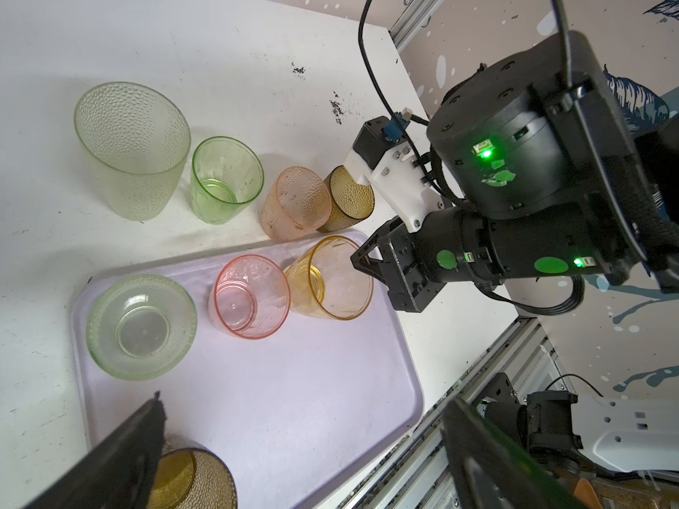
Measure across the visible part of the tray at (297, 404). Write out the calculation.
Physical span ≈ 39.1 cm
Edge pixels: (83, 413), (409, 355)
Apparent span = sqrt((409 - 83)^2 + (413 - 355)^2) = 331 px
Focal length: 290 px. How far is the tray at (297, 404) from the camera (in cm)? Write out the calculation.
Distance = focal length * physical span / apparent span = 290 * 39.1 / 331 = 34.3 cm
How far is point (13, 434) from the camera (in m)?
0.224
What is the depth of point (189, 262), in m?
0.312
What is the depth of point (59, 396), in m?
0.243
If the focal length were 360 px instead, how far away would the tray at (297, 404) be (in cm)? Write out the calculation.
Distance = focal length * physical span / apparent span = 360 * 39.1 / 331 = 42.5 cm
